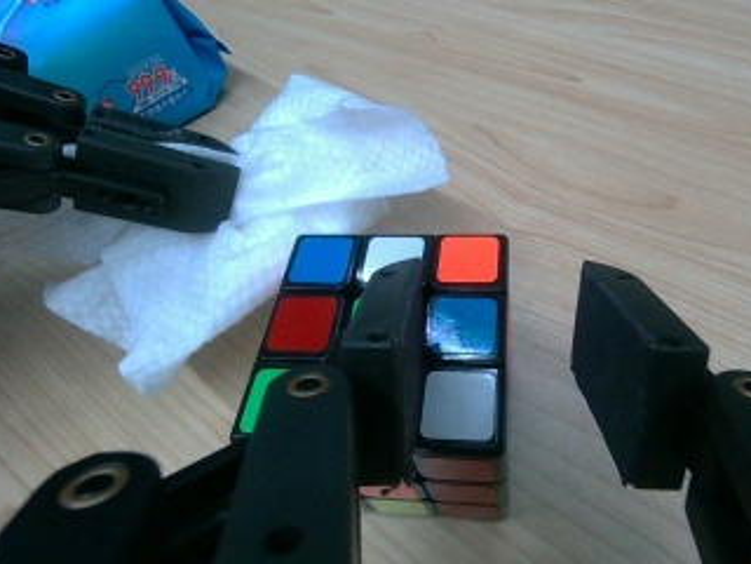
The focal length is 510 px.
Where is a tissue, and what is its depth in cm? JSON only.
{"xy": [339, 151], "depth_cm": 14.9}
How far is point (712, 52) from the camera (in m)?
0.26
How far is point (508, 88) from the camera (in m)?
0.26
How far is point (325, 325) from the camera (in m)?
0.10
